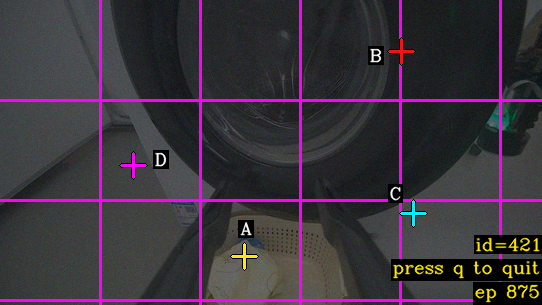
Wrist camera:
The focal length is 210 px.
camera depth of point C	636 mm
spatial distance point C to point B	552 mm
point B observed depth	266 mm
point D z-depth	911 mm
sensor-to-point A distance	403 mm
